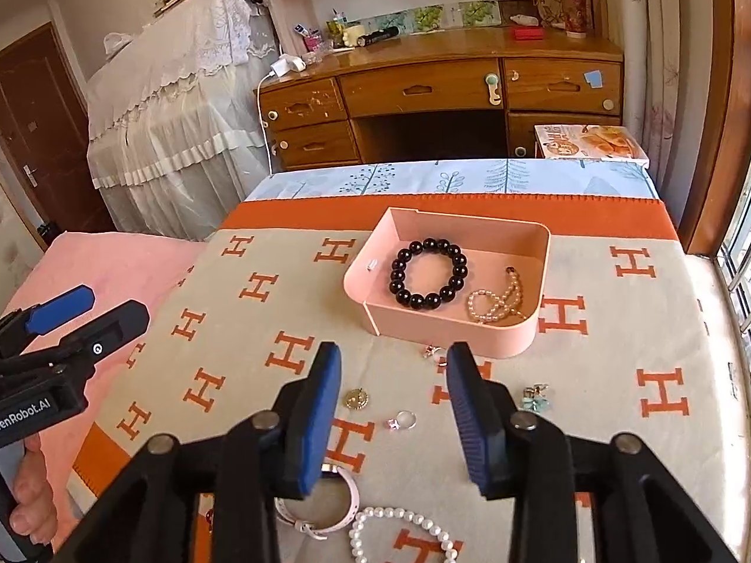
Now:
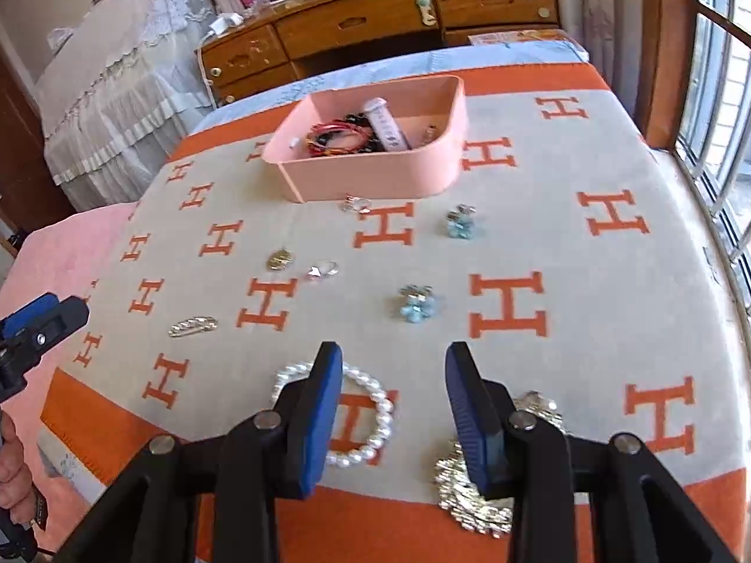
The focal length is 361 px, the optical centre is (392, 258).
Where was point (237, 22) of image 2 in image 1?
[300, 67]
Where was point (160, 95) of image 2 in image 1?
[214, 129]
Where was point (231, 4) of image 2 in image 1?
[294, 45]
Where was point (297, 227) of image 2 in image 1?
[373, 365]
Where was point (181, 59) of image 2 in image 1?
[238, 94]
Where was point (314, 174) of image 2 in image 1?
[399, 320]
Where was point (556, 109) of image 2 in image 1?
[628, 263]
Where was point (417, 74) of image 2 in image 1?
[496, 193]
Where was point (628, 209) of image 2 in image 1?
[677, 390]
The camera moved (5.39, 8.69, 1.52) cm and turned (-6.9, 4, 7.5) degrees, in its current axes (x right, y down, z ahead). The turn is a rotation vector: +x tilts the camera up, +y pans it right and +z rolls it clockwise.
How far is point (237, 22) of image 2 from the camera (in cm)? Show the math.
Same point in image 1: (300, 67)
Lens distortion: too large to triangulate
Depth ≈ 96.5 cm
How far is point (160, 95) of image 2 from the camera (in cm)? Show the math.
Same point in image 1: (214, 129)
Lens distortion: too large to triangulate
Depth ≈ 102.8 cm
